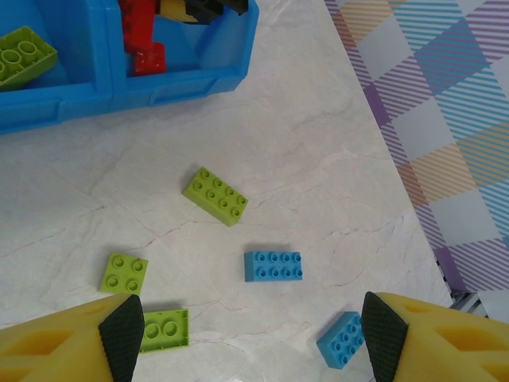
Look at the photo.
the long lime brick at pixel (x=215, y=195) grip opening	4 centimeters
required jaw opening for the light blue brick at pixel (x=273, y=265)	3 centimeters
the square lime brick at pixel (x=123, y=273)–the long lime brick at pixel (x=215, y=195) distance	11 centimeters
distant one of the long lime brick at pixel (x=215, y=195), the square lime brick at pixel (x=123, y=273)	the long lime brick
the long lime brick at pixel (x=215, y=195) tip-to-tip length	6 centimeters
